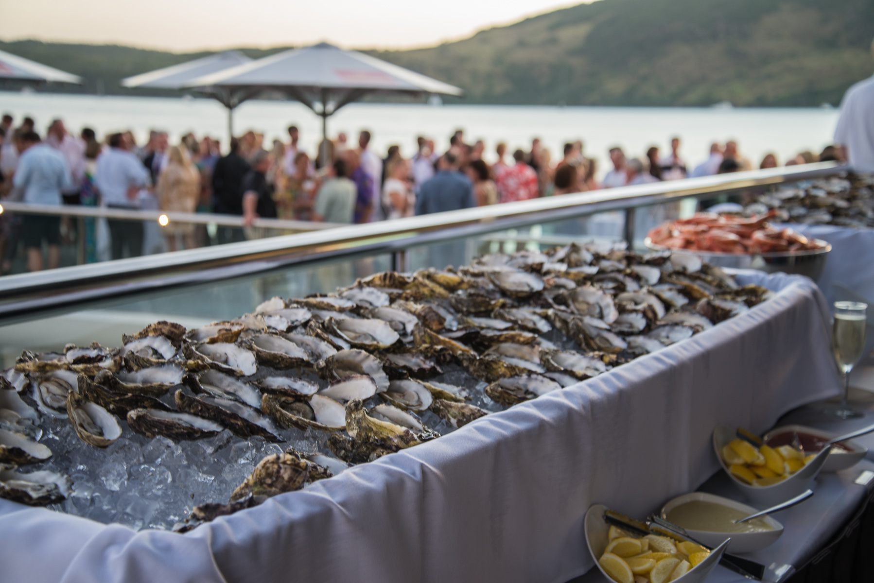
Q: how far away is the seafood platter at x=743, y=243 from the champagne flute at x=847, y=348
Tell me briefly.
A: It's about 1.8 ft.
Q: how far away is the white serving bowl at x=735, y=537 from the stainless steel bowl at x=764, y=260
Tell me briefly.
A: It's about 3.2 ft.
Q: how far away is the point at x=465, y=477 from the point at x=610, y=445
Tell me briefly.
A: It's about 1.0 ft.
